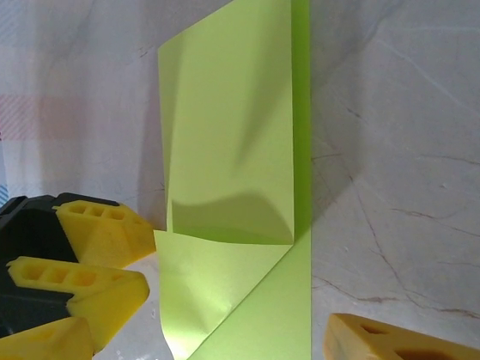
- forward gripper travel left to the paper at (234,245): 2.4 inches
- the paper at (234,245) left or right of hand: Right
